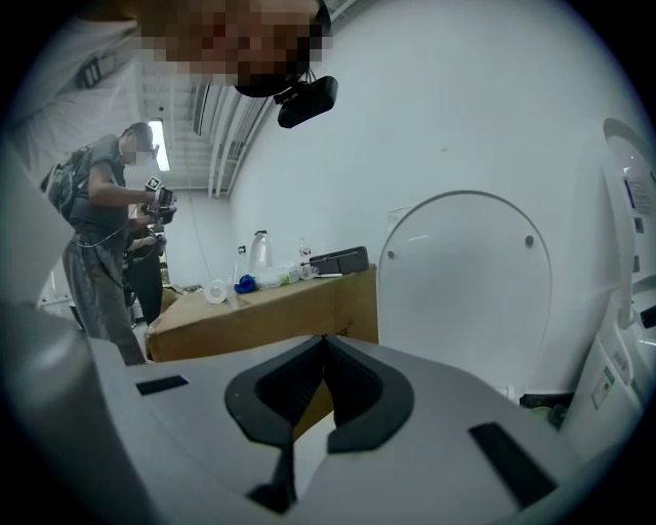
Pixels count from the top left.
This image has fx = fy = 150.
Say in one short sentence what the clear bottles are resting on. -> The clear bottles are on top of a brown cardboard box.
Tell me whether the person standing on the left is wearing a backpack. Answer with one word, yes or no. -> Yes
What's the depth of the raised lid at (x=461, y=297) in this frame? [centimeters] -> 24.0 cm.
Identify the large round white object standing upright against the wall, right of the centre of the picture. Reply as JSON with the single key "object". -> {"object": "toilet lid"}
Estimate the depth separation of the point at (x=214, y=140) relative to the point at (x=261, y=274). [centimeters] -> That's about 77.7 cm.
Tell me how far into the scene the point at (x=356, y=252) sits, measured from the camera. [centimeters] -> Roughly 60.1 cm.
